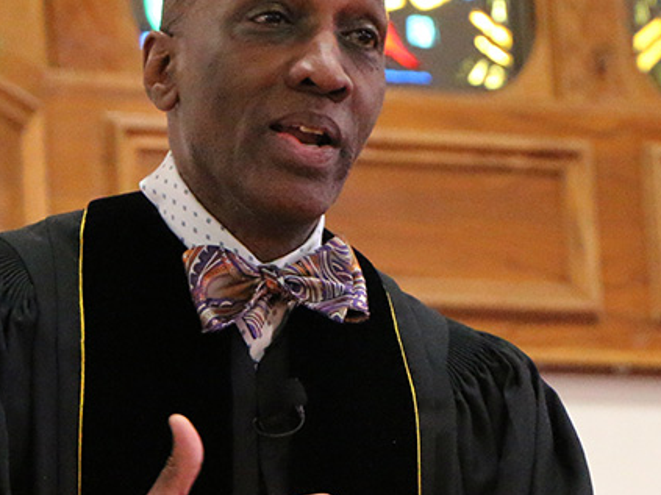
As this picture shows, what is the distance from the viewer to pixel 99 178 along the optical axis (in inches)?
481

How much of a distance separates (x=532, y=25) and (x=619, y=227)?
75 centimetres

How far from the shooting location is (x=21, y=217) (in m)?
11.8

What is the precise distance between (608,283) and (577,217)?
7.6 inches

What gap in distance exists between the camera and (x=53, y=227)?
5.89 metres

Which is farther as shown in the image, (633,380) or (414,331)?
(633,380)

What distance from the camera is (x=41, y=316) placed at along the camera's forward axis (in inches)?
219

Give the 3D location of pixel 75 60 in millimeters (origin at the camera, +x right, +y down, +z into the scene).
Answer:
(-630, -464, 12621)

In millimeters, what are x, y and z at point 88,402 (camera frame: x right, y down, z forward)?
(-262, 167, 5499)

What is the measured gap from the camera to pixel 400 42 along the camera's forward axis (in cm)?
1339

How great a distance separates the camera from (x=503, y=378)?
6.13 m

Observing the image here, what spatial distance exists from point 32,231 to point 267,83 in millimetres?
372

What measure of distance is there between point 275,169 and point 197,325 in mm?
223

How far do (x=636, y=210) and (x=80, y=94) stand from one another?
1.65 meters

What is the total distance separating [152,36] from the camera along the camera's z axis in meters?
6.24

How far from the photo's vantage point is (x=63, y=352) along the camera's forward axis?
5.55 m

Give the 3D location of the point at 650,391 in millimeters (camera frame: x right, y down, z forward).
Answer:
(816, 366, 12974)

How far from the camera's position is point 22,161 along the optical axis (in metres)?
12.0

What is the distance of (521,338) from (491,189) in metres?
0.49

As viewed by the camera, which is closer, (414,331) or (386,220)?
(414,331)
